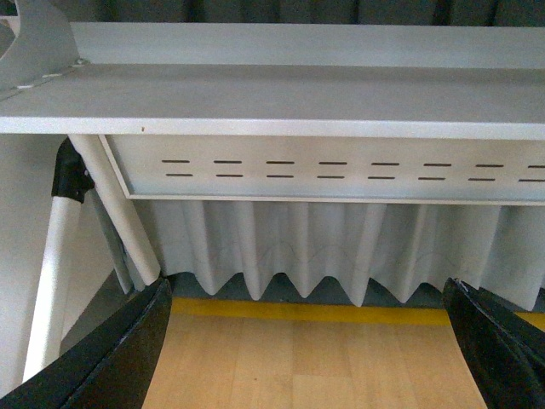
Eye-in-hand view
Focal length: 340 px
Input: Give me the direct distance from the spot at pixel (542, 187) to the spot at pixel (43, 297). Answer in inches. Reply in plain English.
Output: From the spot at pixel (542, 187) to the spot at pixel (43, 297) it is 31.8 inches.
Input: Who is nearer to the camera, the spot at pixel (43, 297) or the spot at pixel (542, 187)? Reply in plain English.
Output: Out of the spot at pixel (43, 297) and the spot at pixel (542, 187), closest to the camera is the spot at pixel (43, 297).
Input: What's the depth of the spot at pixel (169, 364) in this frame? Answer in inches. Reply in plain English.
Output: From the viewpoint of this photo, the spot at pixel (169, 364) is 26.8 inches away.
